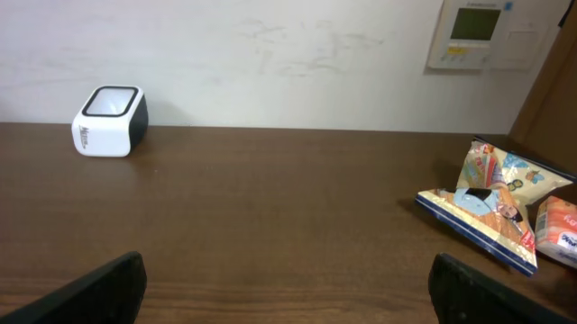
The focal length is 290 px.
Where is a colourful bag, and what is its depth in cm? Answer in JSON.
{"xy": [491, 202], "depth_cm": 33.5}
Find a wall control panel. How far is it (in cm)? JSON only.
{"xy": [476, 32], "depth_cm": 54.8}
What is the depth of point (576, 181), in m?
0.377
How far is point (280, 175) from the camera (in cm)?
46.8
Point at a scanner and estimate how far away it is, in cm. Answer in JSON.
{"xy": [111, 121], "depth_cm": 46.9}
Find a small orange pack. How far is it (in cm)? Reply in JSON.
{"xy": [558, 229], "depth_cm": 33.2}
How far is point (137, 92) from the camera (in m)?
0.529
